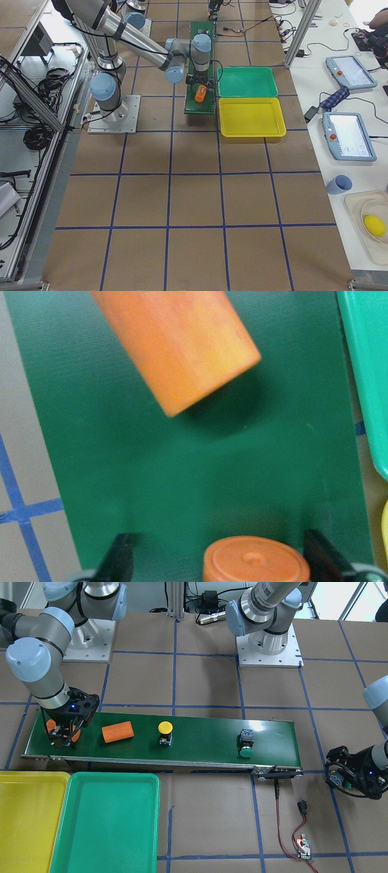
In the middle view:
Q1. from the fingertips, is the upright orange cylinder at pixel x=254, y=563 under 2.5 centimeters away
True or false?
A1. false

